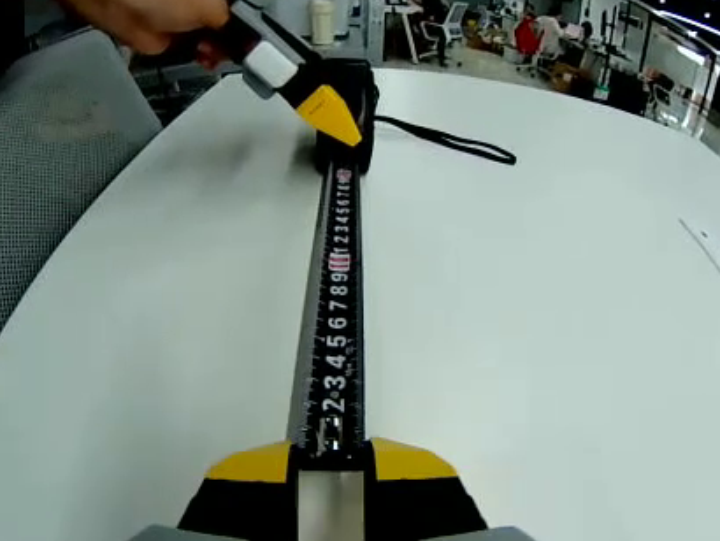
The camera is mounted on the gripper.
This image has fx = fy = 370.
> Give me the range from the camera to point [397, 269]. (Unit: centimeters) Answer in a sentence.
The distance from the camera to point [397, 269] is 21.4 centimeters.
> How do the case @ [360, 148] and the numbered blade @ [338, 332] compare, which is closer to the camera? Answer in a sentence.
In this photo, of the case @ [360, 148] and the numbered blade @ [338, 332], the one closer to the camera is the numbered blade.
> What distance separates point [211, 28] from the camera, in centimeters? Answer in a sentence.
The z-distance from the camera to point [211, 28] is 20.4 centimeters.
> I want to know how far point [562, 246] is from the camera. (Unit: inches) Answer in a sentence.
The range from the camera to point [562, 246] is 9.4 inches.
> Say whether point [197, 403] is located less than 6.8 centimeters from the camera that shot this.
Nope
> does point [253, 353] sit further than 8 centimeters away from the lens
Yep
